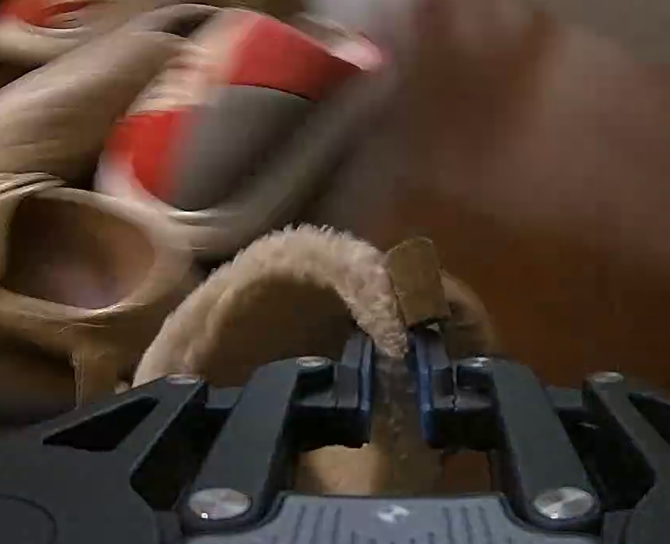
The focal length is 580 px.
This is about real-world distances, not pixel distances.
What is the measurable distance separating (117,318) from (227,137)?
12.6cm

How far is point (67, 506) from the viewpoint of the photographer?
2.22 inches

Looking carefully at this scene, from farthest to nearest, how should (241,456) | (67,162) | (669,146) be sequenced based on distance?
(669,146), (67,162), (241,456)

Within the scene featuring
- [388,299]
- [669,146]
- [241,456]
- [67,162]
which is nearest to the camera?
[241,456]

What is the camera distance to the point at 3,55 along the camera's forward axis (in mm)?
420

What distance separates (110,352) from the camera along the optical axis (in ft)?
0.89

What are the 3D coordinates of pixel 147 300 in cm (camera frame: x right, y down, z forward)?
(-8.7, 1.5, 26.2)

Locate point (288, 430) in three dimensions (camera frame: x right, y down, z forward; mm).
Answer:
(-7, 22, 80)

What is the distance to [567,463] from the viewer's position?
0.213ft

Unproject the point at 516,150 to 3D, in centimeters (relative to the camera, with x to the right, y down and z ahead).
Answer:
(14.5, -9.5, 44.1)

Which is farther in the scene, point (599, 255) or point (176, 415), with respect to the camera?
point (599, 255)

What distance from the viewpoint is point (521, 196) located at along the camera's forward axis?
408 millimetres

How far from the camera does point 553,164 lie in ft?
1.43

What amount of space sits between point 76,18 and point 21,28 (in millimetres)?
52

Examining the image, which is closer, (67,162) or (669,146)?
(67,162)

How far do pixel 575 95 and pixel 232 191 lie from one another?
365 mm

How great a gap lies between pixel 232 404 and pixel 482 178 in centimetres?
35.7

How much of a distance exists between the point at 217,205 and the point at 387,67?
254 millimetres

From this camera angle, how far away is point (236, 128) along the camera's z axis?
328 mm

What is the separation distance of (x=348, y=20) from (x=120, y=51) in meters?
0.27

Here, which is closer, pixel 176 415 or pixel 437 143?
pixel 176 415

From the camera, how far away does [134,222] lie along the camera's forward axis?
269 millimetres

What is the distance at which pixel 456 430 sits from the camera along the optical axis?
3.64 inches
